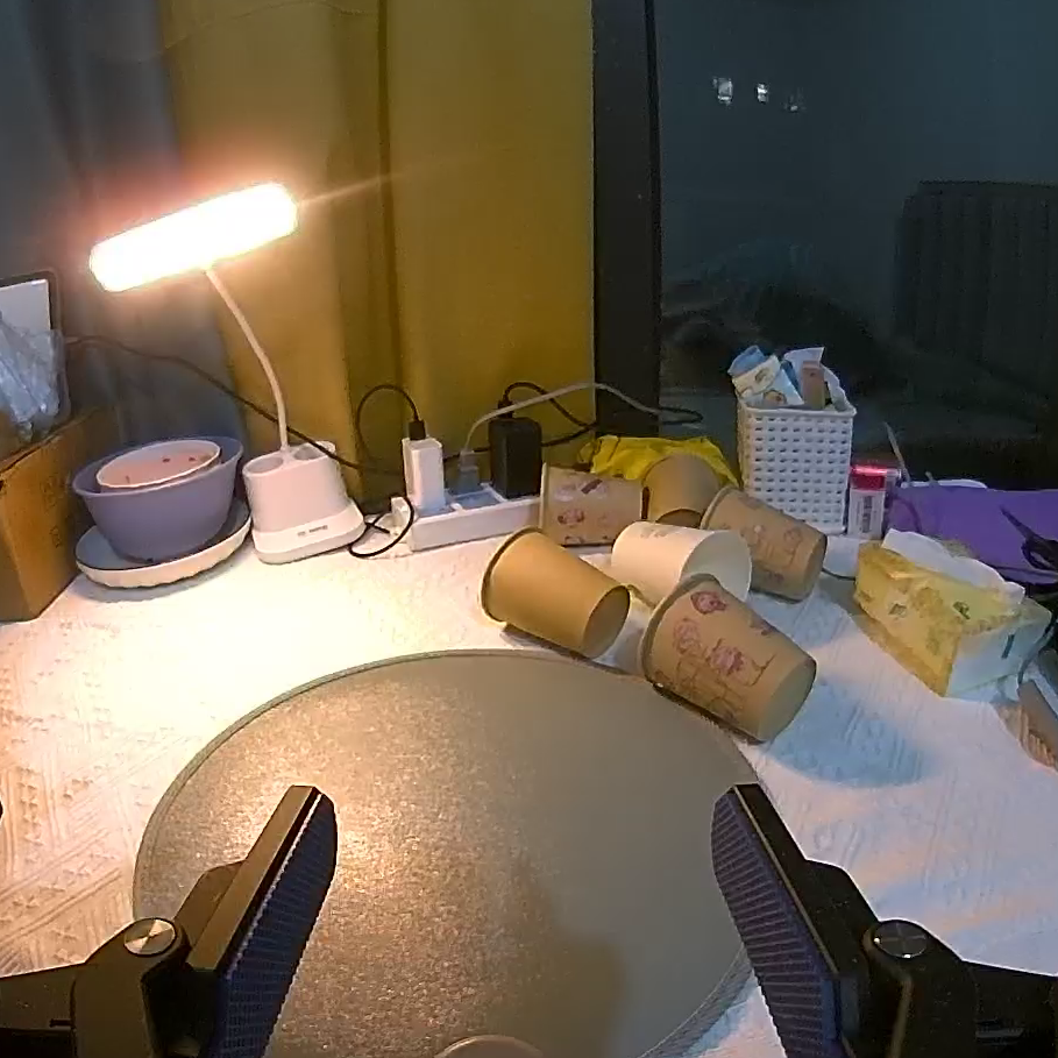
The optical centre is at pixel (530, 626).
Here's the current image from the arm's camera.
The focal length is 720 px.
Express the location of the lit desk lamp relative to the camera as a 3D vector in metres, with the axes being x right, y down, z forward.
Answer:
(-0.223, -0.263, 0.398)
